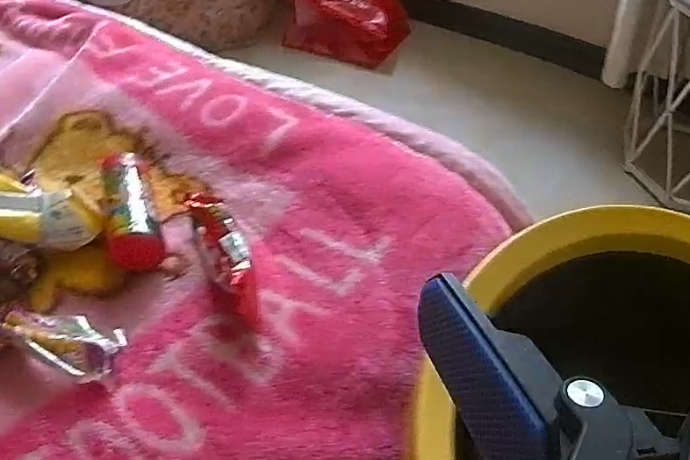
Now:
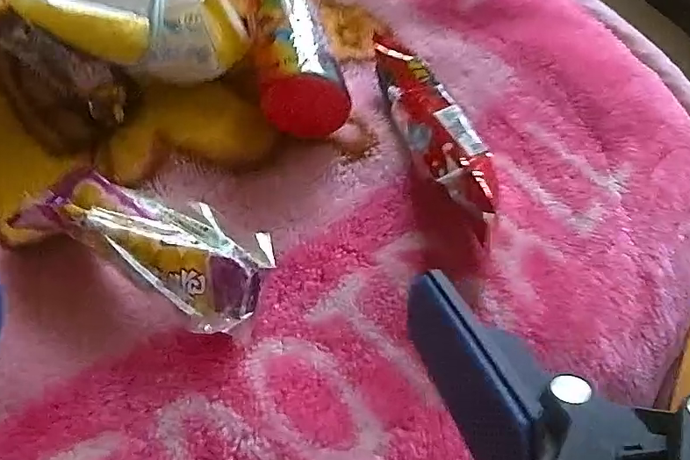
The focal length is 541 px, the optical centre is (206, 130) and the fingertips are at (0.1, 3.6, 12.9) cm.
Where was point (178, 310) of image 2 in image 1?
[70, 374]
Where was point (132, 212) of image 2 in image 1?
[39, 324]
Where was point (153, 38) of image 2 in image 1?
[45, 224]
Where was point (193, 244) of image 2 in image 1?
[73, 337]
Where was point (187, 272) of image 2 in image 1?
[71, 352]
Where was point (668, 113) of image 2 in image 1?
[435, 187]
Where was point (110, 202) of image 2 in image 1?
[26, 321]
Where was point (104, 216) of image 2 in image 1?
[23, 329]
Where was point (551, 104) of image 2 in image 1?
[323, 210]
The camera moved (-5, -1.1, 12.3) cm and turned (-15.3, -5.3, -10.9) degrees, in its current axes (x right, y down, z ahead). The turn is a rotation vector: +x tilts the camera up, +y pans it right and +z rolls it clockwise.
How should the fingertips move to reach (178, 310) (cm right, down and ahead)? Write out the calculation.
Same point in image 1: (70, 374)
Lens distortion: too large to triangulate
Depth by eye ~ 14.0 cm
Right of the camera ~ -0.8 cm
Down from the camera ~ 4.8 cm
Offset = (right, down, depth) - fingertips = (-0.8, 4.8, 14.0) - (0.1, 3.6, 12.9) = (-0.9, 1.2, 1.1) cm
Would the fingertips close on that exact spot? maybe
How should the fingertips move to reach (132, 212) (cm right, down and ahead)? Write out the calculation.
Same point in image 1: (39, 324)
Lens distortion: too large to triangulate
Depth by eye ~ 15.0 cm
Right of the camera = (x - centre x) * depth / focal length = (132 - 206) * 15.0 / 541 = -2.1 cm
Down from the camera = (y - centre y) * depth / focal length = (212 - 130) * 15.0 / 541 = 2.3 cm
Offset = (right, down, depth) - fingertips = (-2.1, 2.3, 15.0) - (0.1, 3.6, 12.9) = (-2.2, -1.3, 2.1) cm
Would the fingertips close on that exact spot? no
